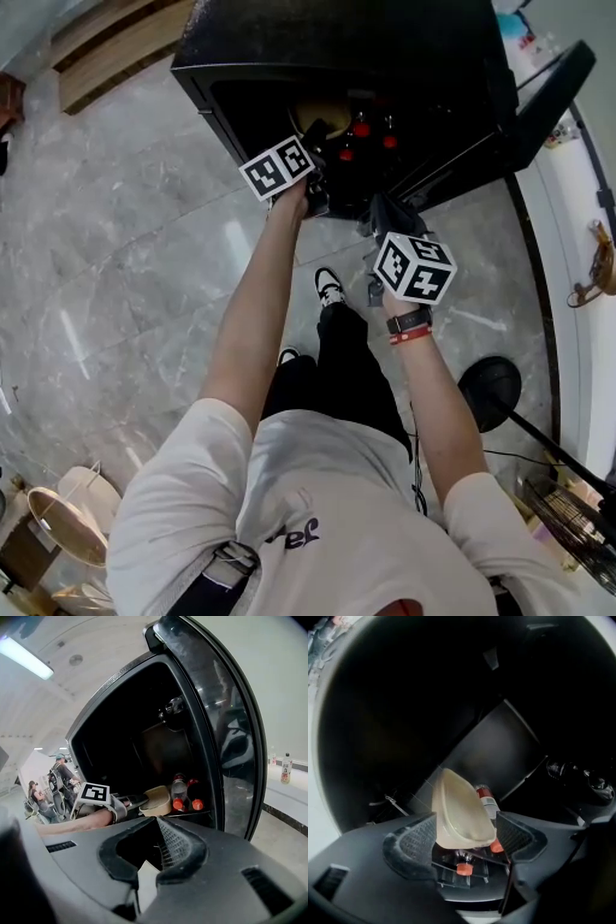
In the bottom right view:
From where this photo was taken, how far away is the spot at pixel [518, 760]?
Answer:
31.7 centimeters.
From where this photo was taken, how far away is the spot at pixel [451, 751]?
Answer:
33.7 centimeters.
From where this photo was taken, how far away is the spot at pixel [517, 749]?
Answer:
30.9 centimeters.
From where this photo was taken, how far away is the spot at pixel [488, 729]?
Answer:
30.5 centimeters.
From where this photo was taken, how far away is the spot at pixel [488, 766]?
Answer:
33.7 centimeters.
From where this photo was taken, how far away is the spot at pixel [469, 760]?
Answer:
34.0 centimeters.
